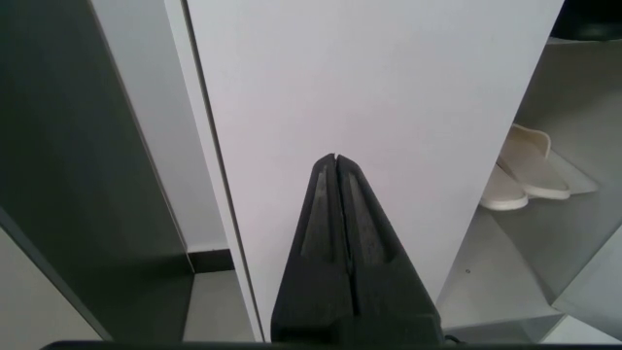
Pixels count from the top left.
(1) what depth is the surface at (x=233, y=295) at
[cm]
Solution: Its depth is about 69.2 centimetres.
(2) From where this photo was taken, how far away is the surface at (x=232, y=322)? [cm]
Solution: The depth is 64.5 centimetres.
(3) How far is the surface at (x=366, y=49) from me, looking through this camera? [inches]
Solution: 8.4 inches or so.
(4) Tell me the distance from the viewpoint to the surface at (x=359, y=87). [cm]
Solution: 22.9 centimetres.
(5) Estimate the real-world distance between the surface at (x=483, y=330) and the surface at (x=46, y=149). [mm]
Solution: Somewhere around 649 millimetres.
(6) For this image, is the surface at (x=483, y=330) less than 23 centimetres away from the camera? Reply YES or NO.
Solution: NO.
